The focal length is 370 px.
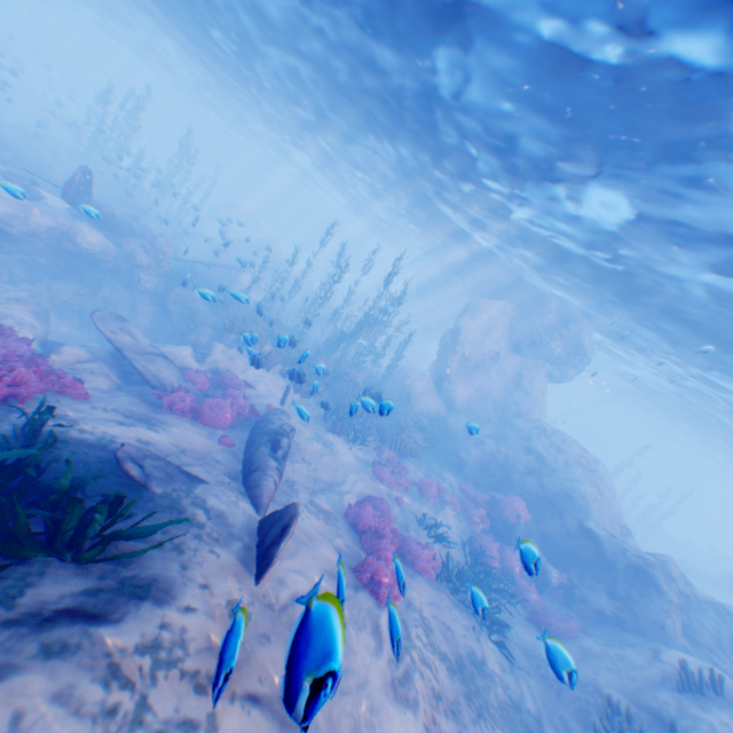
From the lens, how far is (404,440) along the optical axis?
18.3 metres

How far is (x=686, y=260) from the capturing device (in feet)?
39.3

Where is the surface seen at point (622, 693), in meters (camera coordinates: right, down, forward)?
(6.82, 8.71, 9.77)

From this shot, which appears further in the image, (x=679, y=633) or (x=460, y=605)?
(x=679, y=633)

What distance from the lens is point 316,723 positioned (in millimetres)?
4113

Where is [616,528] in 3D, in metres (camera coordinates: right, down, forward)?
(12.76, 8.26, 18.69)

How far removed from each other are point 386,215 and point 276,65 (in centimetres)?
1894

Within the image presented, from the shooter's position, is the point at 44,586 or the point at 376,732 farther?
the point at 376,732

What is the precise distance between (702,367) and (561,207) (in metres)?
13.6

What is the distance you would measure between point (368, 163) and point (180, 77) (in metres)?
29.9

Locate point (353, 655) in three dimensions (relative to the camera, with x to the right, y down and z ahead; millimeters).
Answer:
(-207, 4540, 5754)

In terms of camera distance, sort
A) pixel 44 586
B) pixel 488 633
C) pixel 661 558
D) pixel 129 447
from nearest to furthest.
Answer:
pixel 44 586, pixel 129 447, pixel 488 633, pixel 661 558

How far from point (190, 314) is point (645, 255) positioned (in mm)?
20465

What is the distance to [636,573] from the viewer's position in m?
13.7

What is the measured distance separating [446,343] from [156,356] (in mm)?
18319

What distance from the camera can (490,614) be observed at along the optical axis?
11141mm

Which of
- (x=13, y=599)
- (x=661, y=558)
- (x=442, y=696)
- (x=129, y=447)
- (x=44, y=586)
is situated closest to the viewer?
(x=13, y=599)

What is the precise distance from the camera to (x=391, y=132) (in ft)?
57.5

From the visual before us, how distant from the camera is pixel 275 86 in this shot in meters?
22.1

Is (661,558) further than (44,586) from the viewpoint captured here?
Yes

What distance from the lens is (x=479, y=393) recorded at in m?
25.5

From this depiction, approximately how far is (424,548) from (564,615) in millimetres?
5667

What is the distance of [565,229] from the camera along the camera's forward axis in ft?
50.4
